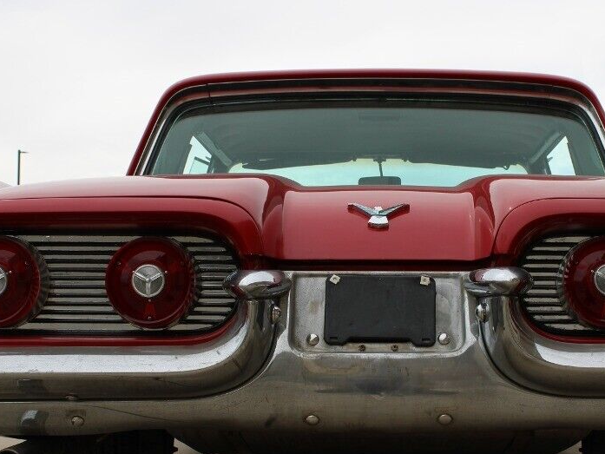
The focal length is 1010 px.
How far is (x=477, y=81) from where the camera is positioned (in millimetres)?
3541

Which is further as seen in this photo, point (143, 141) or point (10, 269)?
point (143, 141)

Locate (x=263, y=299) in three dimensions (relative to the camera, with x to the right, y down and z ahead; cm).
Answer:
(-9, 17, 233)

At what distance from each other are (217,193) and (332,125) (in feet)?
3.82

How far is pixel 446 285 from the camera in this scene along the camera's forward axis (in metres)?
2.32

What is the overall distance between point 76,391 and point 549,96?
201 centimetres

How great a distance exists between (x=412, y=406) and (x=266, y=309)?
0.40 m

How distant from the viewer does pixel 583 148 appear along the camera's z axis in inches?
137

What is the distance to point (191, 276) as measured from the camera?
245 centimetres

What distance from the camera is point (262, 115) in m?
3.60

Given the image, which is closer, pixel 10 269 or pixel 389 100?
pixel 10 269

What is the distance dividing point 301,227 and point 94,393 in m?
0.61

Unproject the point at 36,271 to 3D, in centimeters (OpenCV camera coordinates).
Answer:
(-64, 11, 247)

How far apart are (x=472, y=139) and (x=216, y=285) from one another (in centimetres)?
139

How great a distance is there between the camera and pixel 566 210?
2.33 m

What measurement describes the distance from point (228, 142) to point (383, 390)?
1579mm

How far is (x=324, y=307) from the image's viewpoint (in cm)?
234

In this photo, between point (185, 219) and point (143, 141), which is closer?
point (185, 219)

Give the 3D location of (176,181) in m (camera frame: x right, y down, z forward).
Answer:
(-0.32, -0.11, 2.59)

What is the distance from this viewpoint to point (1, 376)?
92.8 inches

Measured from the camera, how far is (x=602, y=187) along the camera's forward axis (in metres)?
2.44
